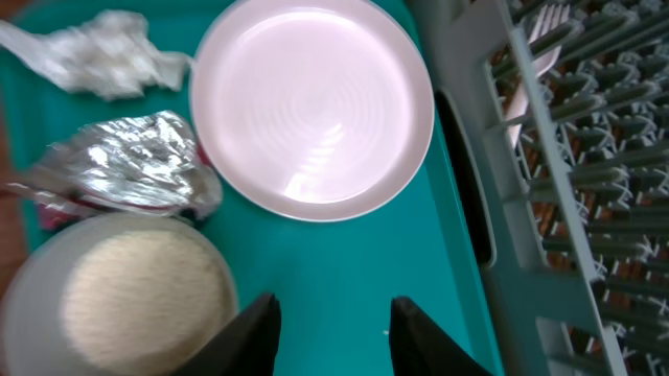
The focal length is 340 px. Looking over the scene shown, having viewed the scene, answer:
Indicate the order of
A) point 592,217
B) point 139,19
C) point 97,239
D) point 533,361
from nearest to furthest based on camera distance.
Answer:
1. point 97,239
2. point 139,19
3. point 533,361
4. point 592,217

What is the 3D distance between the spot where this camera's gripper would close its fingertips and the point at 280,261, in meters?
0.167

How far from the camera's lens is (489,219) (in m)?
0.265

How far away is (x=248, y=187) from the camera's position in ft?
0.791

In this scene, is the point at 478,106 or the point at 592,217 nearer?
the point at 478,106

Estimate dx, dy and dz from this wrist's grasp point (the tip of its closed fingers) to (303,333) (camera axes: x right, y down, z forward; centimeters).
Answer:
(-2.3, 7.5, 15.8)

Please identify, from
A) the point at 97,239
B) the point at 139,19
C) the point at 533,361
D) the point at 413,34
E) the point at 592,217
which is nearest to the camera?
the point at 97,239

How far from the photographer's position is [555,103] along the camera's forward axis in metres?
0.317

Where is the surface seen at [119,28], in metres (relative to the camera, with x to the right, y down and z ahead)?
(-0.139, -0.103, 0.216)

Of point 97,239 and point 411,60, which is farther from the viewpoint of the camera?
point 411,60

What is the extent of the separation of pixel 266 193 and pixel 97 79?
5.09 inches

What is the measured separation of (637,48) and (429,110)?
249 mm

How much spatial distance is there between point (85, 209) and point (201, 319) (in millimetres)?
99

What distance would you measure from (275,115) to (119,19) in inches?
4.60

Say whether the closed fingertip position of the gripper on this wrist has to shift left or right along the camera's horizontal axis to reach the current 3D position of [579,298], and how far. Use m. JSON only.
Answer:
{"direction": "right", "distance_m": 0.152}

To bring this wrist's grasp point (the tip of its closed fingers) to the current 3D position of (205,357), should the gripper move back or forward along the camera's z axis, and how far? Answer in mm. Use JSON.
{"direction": "back", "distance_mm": 36}

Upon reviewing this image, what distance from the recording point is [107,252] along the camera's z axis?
0.216 m

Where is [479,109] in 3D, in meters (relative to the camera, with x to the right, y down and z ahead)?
(0.106, -0.059, 0.249)

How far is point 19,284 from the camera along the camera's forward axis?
18.1 centimetres

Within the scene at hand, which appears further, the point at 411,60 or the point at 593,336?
the point at 411,60

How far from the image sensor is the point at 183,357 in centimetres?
22.5

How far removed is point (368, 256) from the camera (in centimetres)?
27.0

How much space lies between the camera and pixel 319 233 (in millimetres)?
264

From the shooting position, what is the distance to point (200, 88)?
0.776ft

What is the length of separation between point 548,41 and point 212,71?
244mm

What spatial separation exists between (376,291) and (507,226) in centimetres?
11.0

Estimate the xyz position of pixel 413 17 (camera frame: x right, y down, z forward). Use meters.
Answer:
(0.067, -0.147, 0.289)
